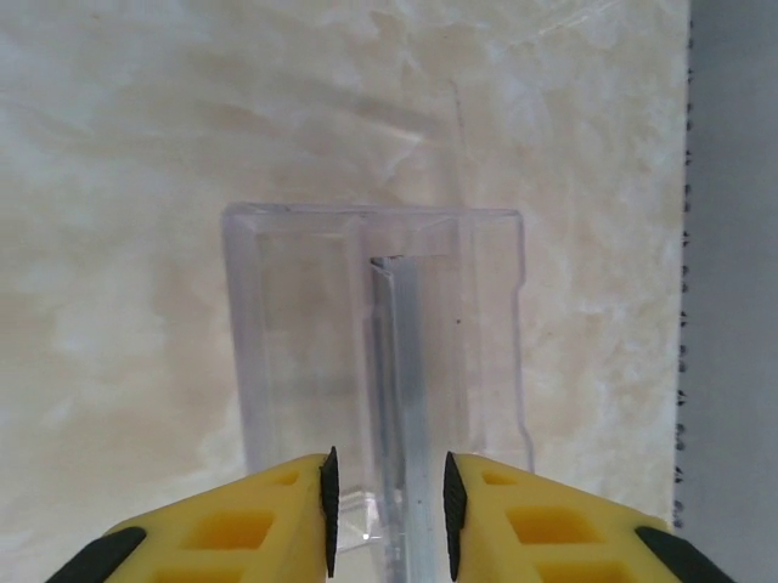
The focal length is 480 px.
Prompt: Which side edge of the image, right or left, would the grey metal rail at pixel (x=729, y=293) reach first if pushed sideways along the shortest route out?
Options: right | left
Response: right

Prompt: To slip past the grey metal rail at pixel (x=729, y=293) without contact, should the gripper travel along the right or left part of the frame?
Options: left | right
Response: left

